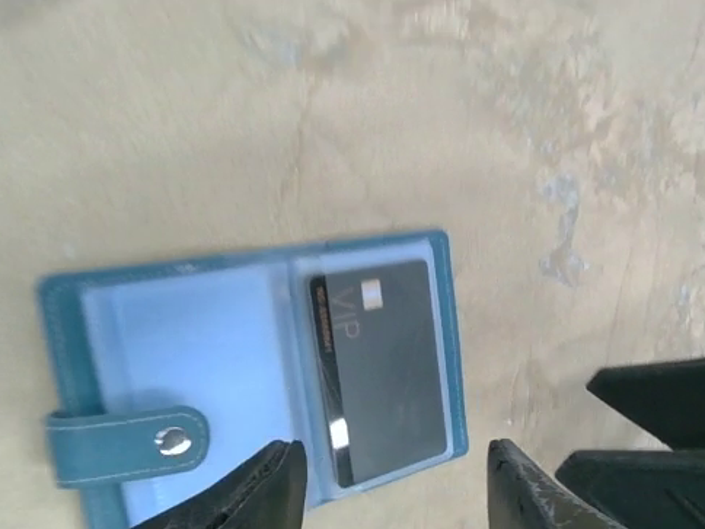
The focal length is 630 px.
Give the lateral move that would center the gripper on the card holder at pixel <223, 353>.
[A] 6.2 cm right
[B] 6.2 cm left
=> B
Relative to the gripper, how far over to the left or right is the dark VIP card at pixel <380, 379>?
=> 1.1 cm left
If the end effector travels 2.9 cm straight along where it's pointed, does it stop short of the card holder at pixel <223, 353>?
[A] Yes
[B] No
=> A
